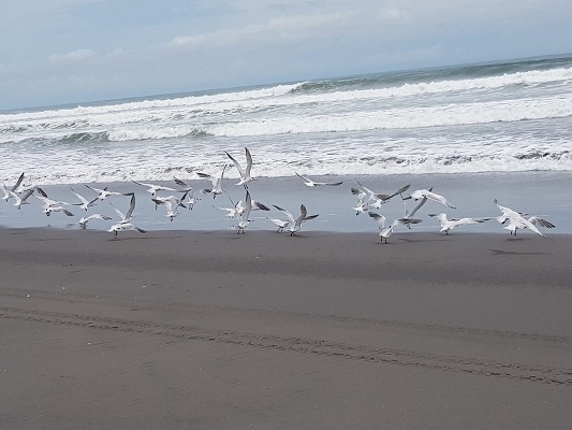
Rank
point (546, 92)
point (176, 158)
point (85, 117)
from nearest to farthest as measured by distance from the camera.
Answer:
point (176, 158) < point (546, 92) < point (85, 117)

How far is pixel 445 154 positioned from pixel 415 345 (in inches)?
351

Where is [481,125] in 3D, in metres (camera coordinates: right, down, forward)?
(4.38, -2.01, 18.01)

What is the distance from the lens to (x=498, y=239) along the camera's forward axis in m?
7.42

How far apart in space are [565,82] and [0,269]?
21.6 metres

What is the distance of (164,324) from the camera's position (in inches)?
208

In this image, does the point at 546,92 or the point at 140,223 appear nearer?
the point at 140,223

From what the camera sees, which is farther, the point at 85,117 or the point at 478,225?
the point at 85,117

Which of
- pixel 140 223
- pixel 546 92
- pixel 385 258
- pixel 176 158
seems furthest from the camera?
pixel 546 92

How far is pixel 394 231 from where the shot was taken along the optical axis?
27.2ft

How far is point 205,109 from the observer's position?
34.4 meters

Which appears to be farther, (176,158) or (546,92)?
(546,92)

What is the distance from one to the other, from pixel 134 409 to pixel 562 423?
1.94m

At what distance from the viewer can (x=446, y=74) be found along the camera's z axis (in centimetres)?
3592

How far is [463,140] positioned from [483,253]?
858 cm

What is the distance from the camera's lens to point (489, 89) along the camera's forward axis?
1056 inches

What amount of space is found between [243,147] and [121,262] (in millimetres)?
11800

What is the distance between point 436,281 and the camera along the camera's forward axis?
602 cm

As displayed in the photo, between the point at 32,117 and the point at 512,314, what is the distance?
48.0 meters

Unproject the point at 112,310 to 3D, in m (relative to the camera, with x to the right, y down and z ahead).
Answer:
(-1.24, 0.68, 5.78)

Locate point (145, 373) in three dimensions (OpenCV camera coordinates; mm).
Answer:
(-753, 847, 4325)

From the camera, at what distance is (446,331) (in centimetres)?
472

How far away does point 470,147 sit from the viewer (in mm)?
13700
